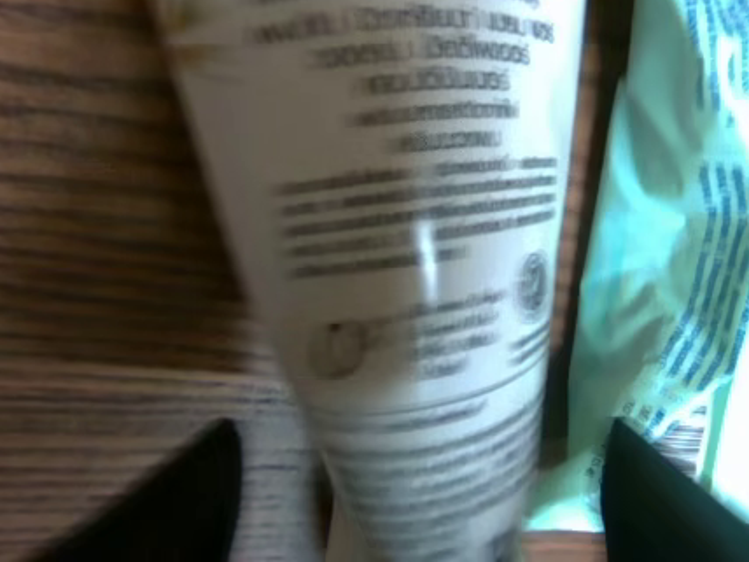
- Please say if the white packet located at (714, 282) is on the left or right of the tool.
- Hmm, right.
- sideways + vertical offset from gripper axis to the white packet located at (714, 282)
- Go 5.2 centimetres to the right and 2.5 centimetres up.
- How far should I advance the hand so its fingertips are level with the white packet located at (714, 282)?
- Approximately 1.2 centimetres.
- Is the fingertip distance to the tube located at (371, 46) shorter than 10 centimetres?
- Yes
